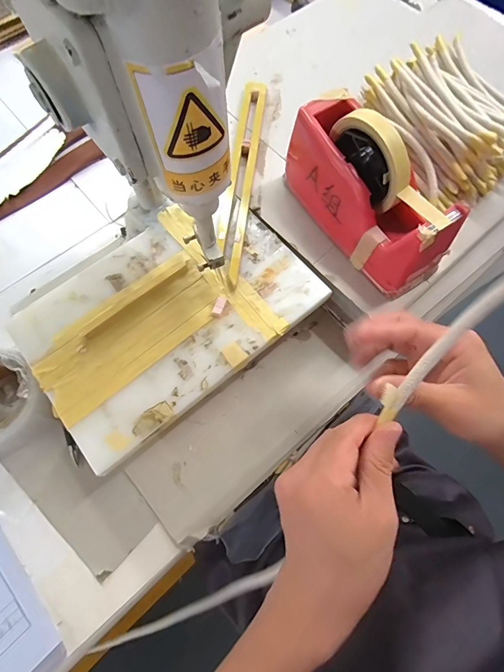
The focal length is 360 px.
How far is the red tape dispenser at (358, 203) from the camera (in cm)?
36.9
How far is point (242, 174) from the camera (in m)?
0.439
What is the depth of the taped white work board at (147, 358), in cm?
38.4
